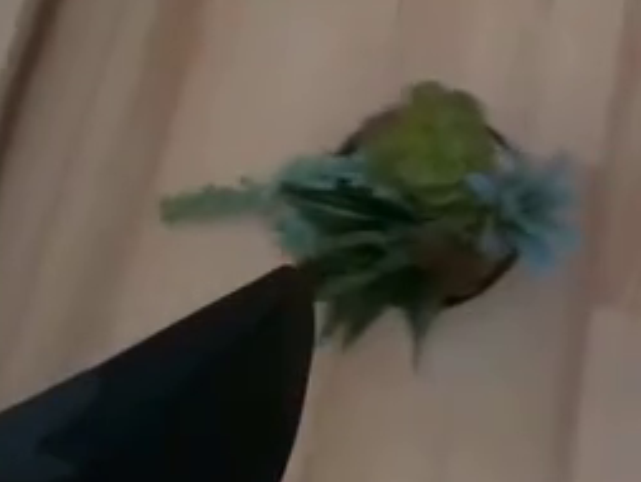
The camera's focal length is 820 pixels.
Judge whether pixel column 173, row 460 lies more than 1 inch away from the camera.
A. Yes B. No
A
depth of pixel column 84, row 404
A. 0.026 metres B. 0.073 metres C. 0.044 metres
B
